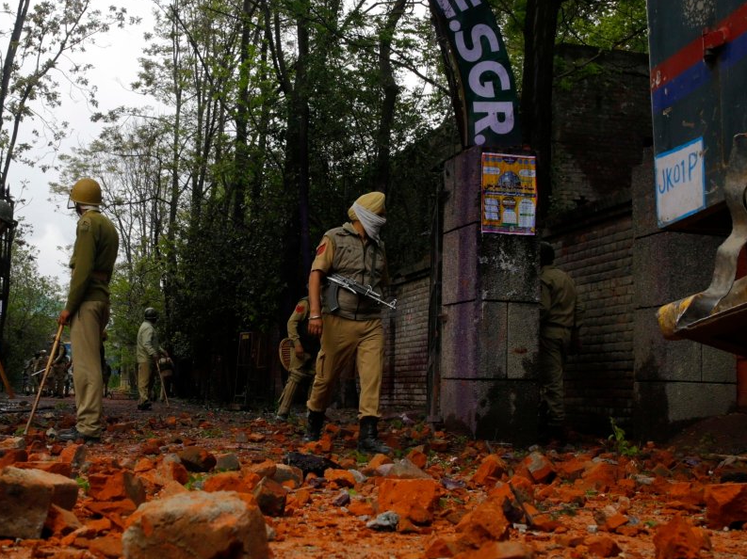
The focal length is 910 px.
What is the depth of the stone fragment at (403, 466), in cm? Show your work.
Edge pixels: (378, 474), (428, 474)
True span ≈ 28.3 cm
Apparent span = 428 − 378 = 50 px
Depth = focal length × true span ÷ apparent span = 910 × 28.3 ÷ 50 = 515.1 cm
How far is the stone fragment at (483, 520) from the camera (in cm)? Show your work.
Edge pixels: (456, 526), (510, 526)
True span ≈ 20.2 cm
Apparent span = 510 − 456 = 54 px
Depth = focal length × true span ÷ apparent span = 910 × 20.2 ÷ 54 = 340.4 cm
